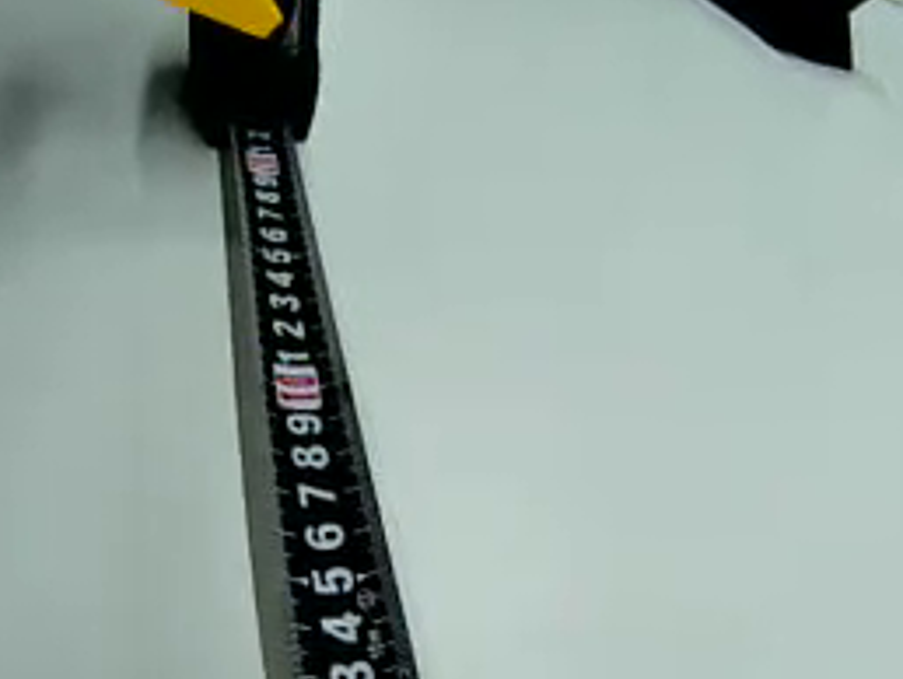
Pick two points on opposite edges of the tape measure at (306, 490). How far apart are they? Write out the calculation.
True span ≈ 2.6 cm
Edges: (249, 504), (369, 476)
Span in pixels = sqrt((369 - 249)^2 + (504 - 476)^2) = 123 px
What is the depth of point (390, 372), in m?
0.19
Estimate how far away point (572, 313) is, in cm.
21.0
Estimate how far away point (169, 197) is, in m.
0.23
